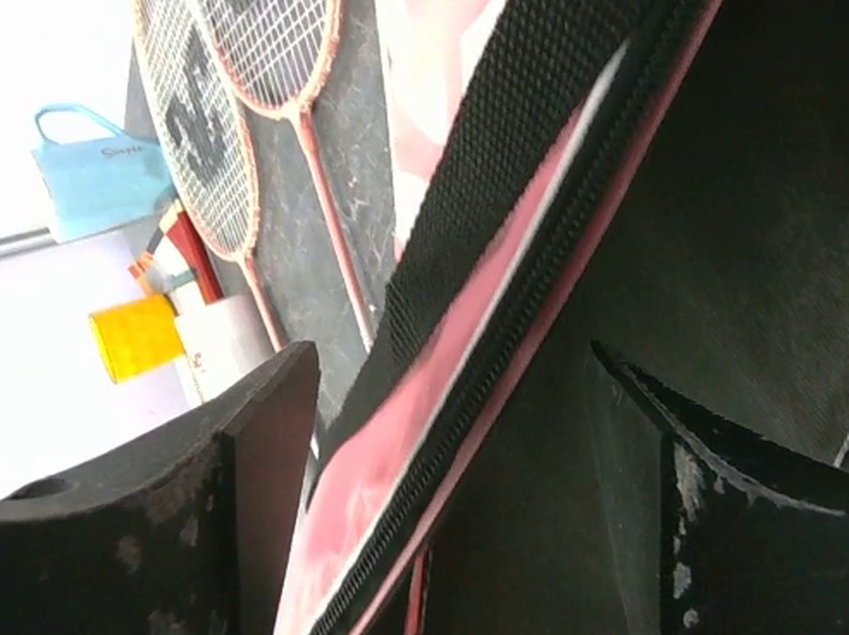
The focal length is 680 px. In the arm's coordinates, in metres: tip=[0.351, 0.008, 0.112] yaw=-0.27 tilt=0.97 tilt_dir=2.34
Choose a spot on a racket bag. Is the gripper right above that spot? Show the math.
Racket bag: pixel (607, 437)
Going straight down, the gripper lands at: (695, 251)
Gap right in the image ≈ 0.037 m, ignoring height (the point only appears left of the landing spot because of the viewpoint)
Gap up in the image ≈ -0.003 m
Image right, in the arm's axes = (cos(yaw), sin(yaw)) = (cos(-0.27), sin(-0.27)) = (0.964, -0.267)
Image up, in the arm's axes = (-sin(yaw), cos(yaw)) = (0.267, 0.964)
Move = gap right × image right + gap up × image up = 0.037 × (0.964, -0.267) + (-0.003) × (0.267, 0.964) = (0.035, -0.013) m
Goal = tip + move = (0.351, 0.008) + (0.035, -0.013) = (0.386, -0.005) m
Length of the move = √(0.035² + (-0.013)²) = 0.037 m
Lined up (within 0.02 m)? 0.037 ≥ 0.02, so no
